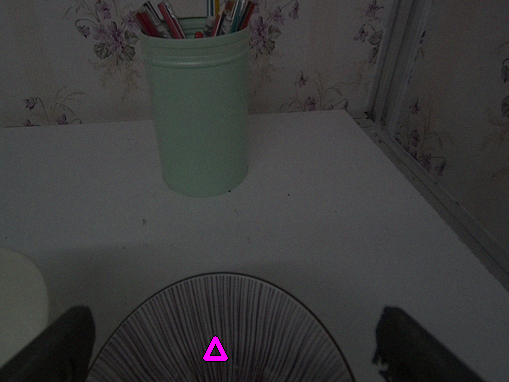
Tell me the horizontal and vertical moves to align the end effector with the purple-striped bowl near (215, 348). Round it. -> left: 0.01 m / down: 0.08 m
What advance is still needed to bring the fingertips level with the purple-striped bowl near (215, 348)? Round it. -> 0.04 m
